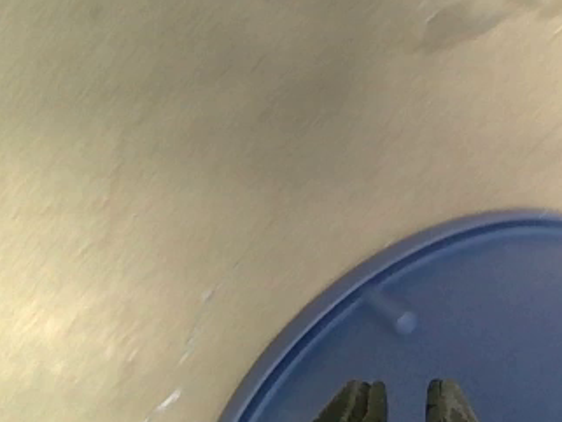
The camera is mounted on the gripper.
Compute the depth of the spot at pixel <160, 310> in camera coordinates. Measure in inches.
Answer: 9 inches
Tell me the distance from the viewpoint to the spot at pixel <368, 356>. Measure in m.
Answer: 0.24 metres
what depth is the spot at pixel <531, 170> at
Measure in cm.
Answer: 27 centimetres
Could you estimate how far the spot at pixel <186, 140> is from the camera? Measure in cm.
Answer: 23 centimetres
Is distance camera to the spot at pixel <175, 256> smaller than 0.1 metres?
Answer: no
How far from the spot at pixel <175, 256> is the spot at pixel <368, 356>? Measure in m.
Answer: 0.07 metres
